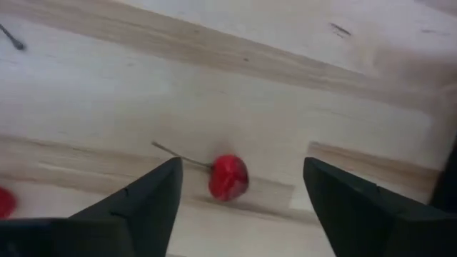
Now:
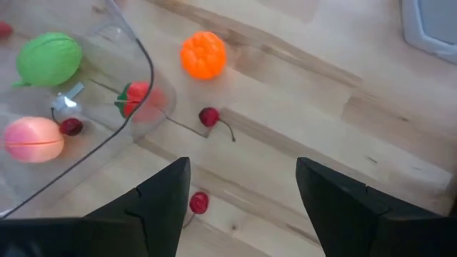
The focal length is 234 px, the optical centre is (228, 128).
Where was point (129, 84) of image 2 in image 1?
out of view
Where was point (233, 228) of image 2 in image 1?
hidden
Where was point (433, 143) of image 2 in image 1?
out of view
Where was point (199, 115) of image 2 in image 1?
out of view
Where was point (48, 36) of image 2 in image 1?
out of view
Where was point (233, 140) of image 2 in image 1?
[21, 48]
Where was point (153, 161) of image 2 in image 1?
out of view
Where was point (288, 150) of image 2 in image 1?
[160, 43]
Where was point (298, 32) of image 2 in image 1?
out of view
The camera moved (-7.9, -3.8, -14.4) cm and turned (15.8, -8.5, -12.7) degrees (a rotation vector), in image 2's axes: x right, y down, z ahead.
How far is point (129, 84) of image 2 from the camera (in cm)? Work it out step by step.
In image 1: out of view, so can't triangulate
Depth: about 24.4 cm
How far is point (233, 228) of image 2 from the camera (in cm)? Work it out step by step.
In image 1: hidden, so can't triangulate
Depth: about 26.8 cm
